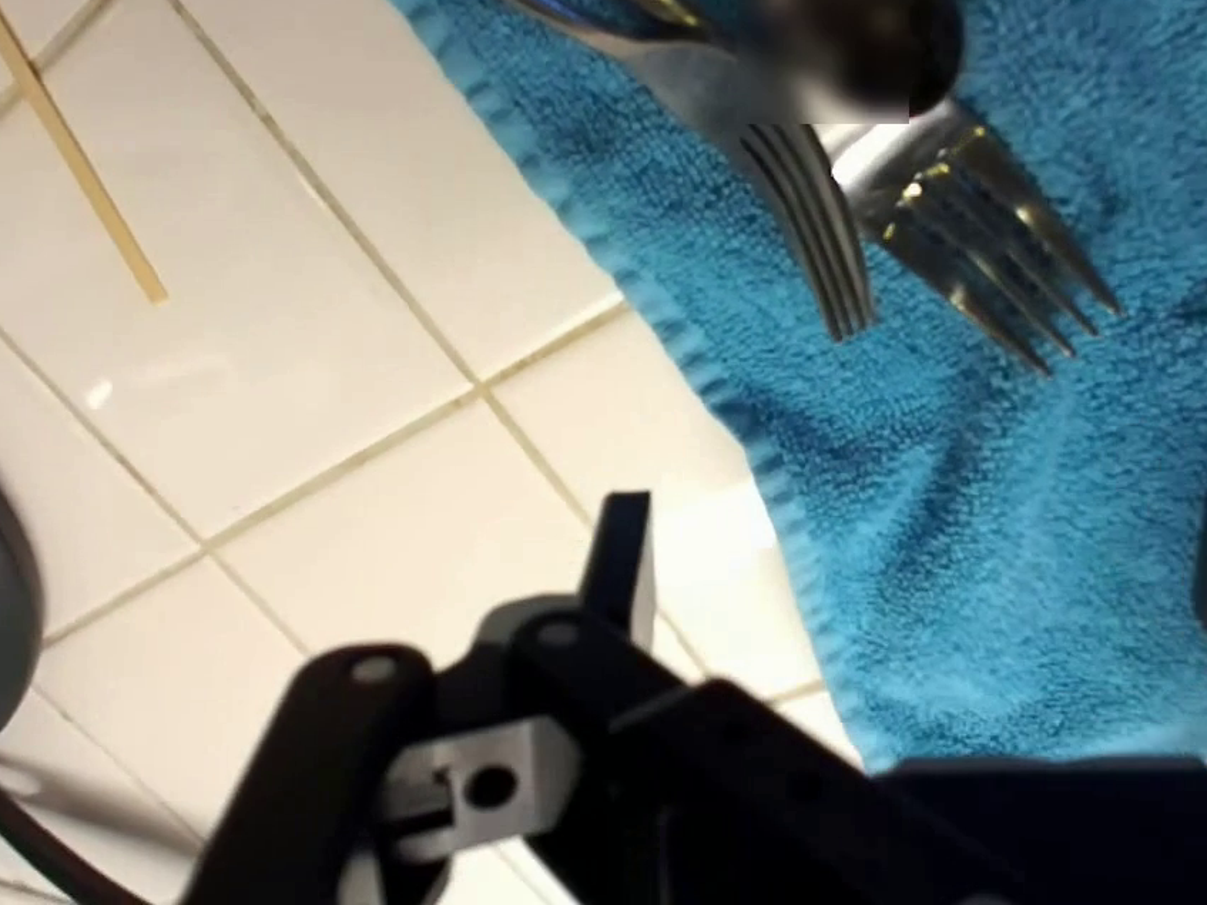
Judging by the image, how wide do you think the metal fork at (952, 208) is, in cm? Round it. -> 3cm
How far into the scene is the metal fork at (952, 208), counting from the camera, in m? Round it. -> 0.19m
